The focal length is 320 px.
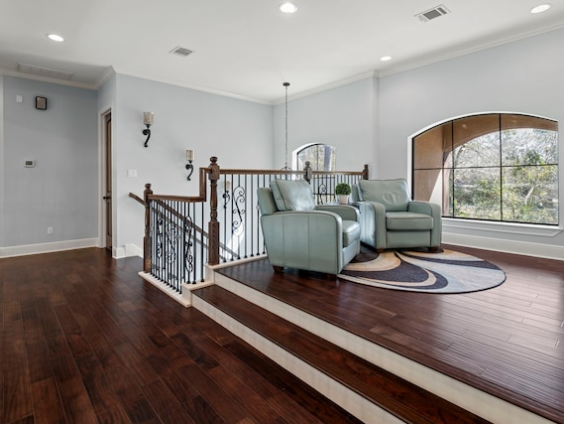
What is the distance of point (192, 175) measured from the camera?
18.9 feet

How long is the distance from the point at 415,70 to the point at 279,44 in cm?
213

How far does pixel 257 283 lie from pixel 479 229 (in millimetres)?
3274

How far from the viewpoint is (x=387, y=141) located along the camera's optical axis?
17.0 feet

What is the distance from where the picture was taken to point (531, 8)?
10.8 ft

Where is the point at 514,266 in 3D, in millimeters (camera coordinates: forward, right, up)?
(3354, 2417, -565)

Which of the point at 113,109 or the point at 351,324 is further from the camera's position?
the point at 113,109

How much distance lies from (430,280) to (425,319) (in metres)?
0.87

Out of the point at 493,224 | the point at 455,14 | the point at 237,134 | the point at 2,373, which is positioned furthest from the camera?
the point at 237,134

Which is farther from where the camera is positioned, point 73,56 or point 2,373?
point 73,56

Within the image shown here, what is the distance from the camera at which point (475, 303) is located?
7.67ft

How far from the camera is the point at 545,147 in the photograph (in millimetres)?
4113

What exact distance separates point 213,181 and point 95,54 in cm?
277

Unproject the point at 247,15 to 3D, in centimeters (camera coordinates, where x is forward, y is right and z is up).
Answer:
(342, -36, 207)

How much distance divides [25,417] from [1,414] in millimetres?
129

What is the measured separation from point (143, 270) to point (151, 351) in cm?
210

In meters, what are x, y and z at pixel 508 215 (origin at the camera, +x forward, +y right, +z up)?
(4.45, 3.13, -0.05)

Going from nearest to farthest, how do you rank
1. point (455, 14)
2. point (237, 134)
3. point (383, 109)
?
point (455, 14) < point (383, 109) < point (237, 134)

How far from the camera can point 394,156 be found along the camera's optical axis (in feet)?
16.7

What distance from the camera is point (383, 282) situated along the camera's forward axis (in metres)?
2.78

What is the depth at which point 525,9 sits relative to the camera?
330cm

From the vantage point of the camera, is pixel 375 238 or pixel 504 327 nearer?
pixel 504 327

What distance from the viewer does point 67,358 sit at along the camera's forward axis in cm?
205
